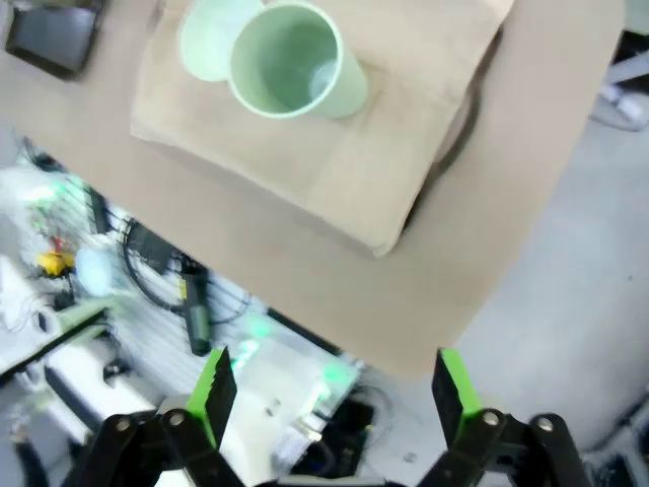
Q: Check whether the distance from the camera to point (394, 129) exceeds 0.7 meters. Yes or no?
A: no
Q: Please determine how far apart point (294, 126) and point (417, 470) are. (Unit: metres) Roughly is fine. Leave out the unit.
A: 1.8
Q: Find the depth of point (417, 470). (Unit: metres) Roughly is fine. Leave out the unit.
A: 1.6
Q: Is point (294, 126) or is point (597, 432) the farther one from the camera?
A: point (597, 432)
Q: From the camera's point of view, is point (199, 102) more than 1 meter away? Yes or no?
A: no
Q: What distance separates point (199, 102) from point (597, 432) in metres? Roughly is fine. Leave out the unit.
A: 2.0
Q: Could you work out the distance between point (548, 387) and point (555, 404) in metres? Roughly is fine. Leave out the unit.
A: 0.1
